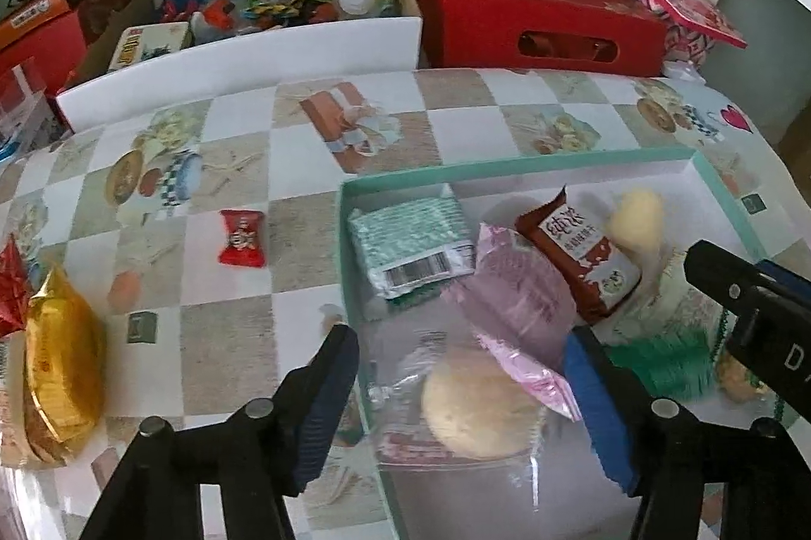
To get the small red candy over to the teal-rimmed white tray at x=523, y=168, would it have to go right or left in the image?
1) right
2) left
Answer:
1)
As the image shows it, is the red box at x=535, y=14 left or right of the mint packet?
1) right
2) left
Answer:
1)
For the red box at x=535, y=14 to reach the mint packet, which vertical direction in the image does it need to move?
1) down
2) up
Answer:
1)
